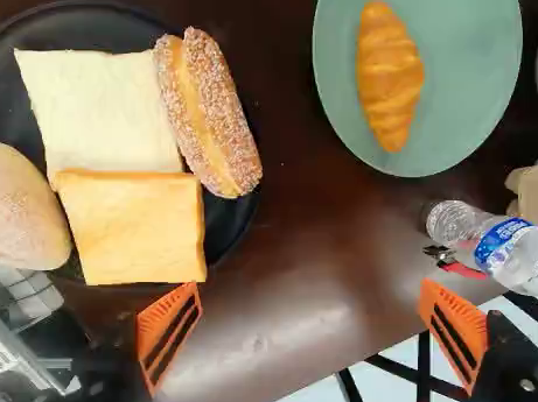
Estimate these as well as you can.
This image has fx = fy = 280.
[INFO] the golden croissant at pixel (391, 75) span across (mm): 65
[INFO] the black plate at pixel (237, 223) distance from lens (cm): 30.1
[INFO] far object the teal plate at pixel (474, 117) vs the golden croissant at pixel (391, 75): teal plate
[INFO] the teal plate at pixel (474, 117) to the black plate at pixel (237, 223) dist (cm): 30.8
